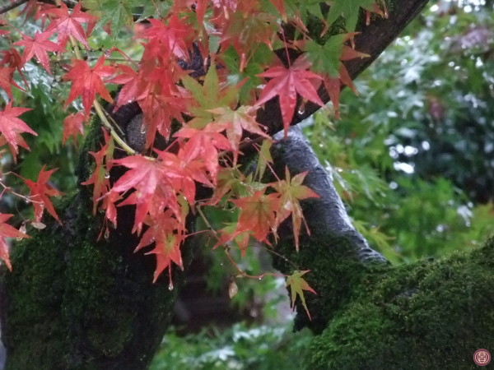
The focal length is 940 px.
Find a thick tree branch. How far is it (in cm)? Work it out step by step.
Position in the image: (324, 187)
Edges: (281, 131), (364, 261)
Apparent size = sqrt((364 - 281)**2 + (261 - 131)**2) = 154 px
Physical size ~ 14.7 cm
Depth = focal length * physical size / apparent size = 940 * 14.7 / 154 = 89.7 cm
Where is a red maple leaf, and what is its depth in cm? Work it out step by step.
Position in the image: (292, 201)
Edges: (287, 168), (297, 251)
Apparent size = sqrt((297 - 287)**2 + (251 - 168)**2) = 84 px
Physical size ~ 6.0 cm
Depth = focal length * physical size / apparent size = 940 * 6.0 / 84 = 67.1 cm
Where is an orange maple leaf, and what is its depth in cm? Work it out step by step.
Position in the image: (43, 195)
Edges: (40, 220), (43, 166)
Apparent size = sqrt((43 - 40)**2 + (220 - 166)**2) = 54 px
Physical size ~ 4.4 cm
Depth = focal length * physical size / apparent size = 940 * 4.4 / 54 = 76.6 cm
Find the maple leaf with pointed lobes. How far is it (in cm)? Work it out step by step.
Position in the image: (154, 186)
Edges: (114, 185), (194, 187)
Apparent size = sqrt((194 - 114)**2 + (187 - 185)**2) = 80 px
Physical size ~ 5.2 cm
Depth = focal length * physical size / apparent size = 940 * 5.2 / 80 = 61.1 cm
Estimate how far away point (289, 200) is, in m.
0.670
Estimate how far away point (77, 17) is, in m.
0.744
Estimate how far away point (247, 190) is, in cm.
69.3
